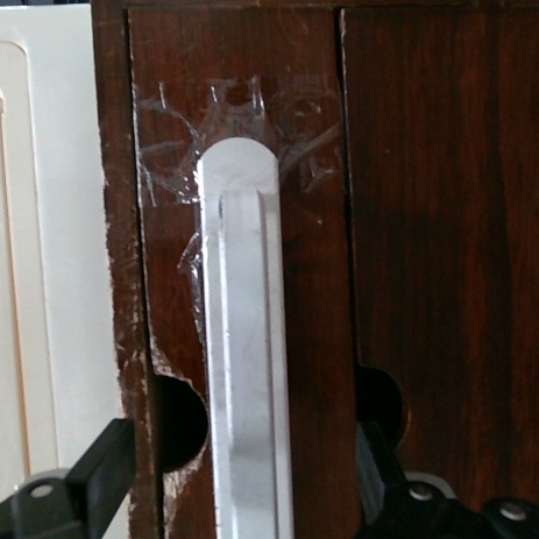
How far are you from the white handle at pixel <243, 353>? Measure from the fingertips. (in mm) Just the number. 22
